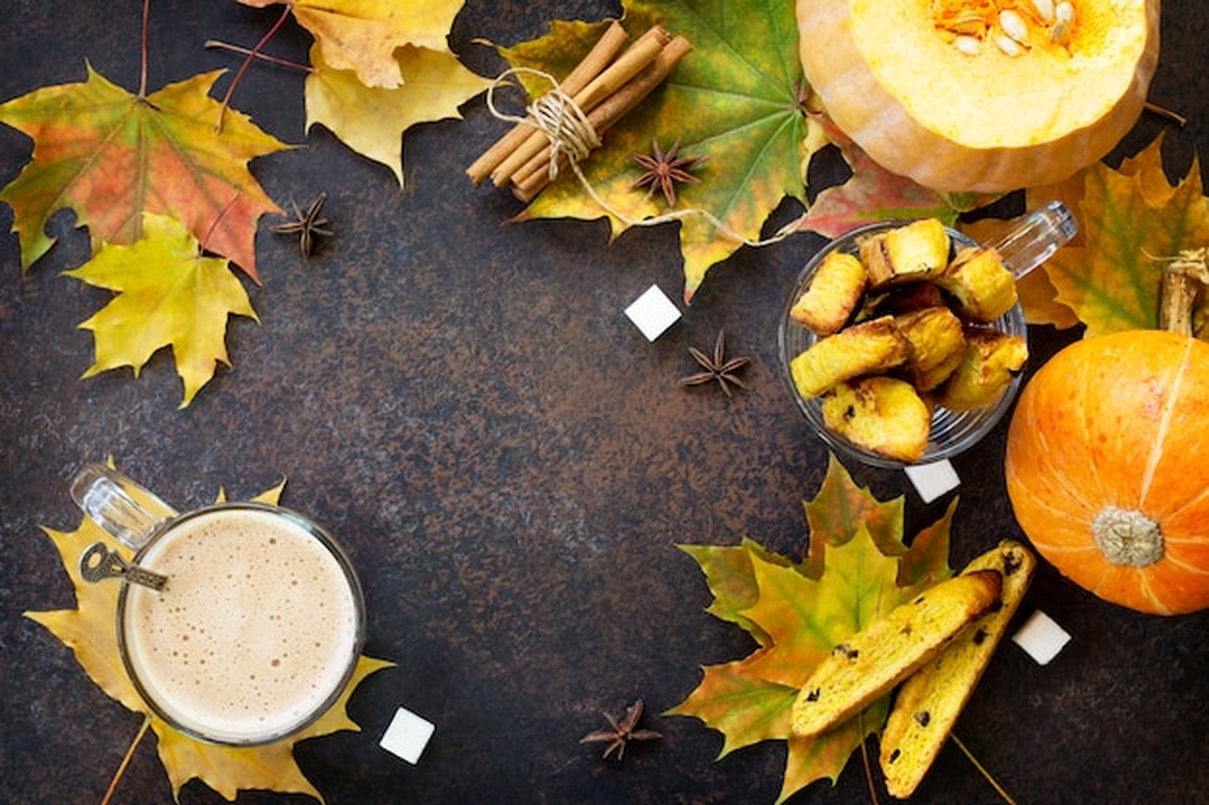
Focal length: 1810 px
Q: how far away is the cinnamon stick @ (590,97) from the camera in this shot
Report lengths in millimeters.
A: 642 mm
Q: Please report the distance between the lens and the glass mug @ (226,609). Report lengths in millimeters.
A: 638 mm
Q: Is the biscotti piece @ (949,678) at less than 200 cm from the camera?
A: Yes
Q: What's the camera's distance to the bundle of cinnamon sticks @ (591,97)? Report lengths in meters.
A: 0.642 m
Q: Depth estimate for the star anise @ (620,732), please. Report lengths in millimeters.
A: 658 mm
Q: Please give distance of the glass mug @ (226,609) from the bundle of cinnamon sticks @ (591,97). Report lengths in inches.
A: 8.7 in
